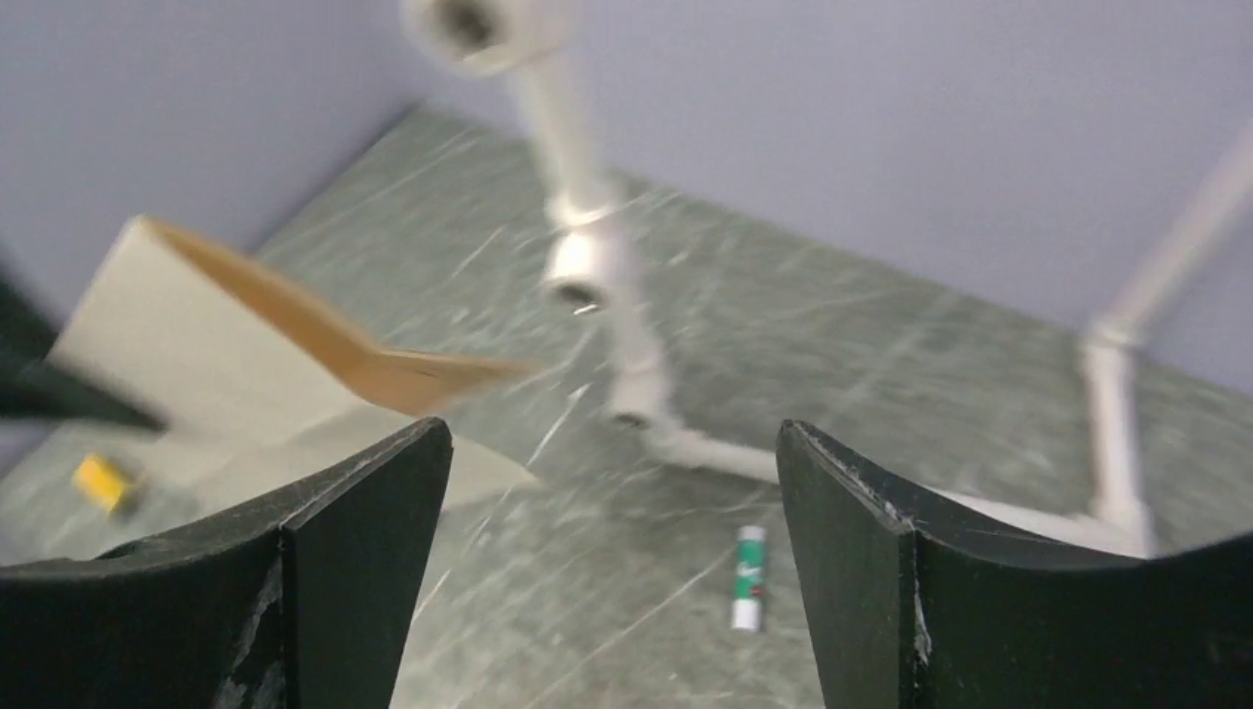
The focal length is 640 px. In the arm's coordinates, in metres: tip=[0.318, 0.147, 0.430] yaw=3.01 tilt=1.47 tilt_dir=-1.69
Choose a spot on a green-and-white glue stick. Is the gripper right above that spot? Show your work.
Green-and-white glue stick: at (749, 564)
Where the gripper would land: (715, 680)
Error right in the image ≈ 0.035 m
Error up in the image ≈ 0.082 m
Image right, in the arm's axes = (cos(yaw), sin(yaw)) = (cos(3.01), sin(3.01)) = (-0.991, 0.131)
Image up, in the arm's axes = (-sin(yaw), cos(yaw)) = (-0.131, -0.991)
Move = error right × image right + error up × image up = 0.035 × (-0.991, 0.131) + 0.082 × (-0.131, -0.991) = (-0.045, -0.077) m
Target = tip + move = (0.318, 0.147) + (-0.045, -0.077) = (0.273, 0.070) m
Distance to move = √((-0.045)² + (-0.077)²) = 0.089 m
Lined up (within 0.02 m)? 0.089 ≥ 0.02, so no
